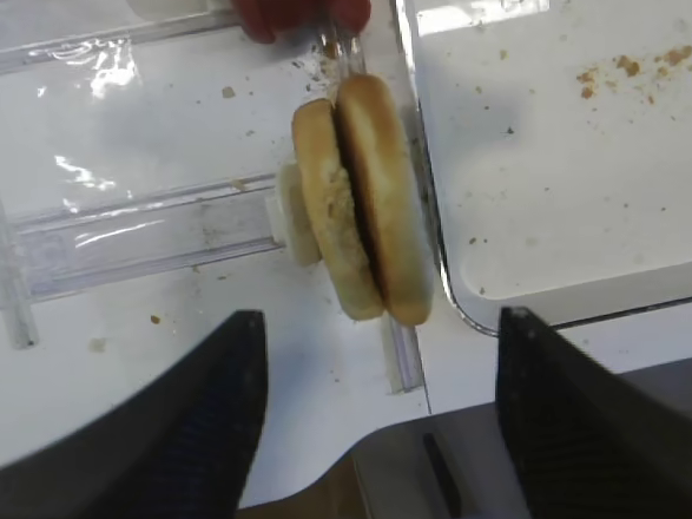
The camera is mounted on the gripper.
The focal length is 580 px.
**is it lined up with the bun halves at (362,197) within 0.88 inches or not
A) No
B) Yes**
B)

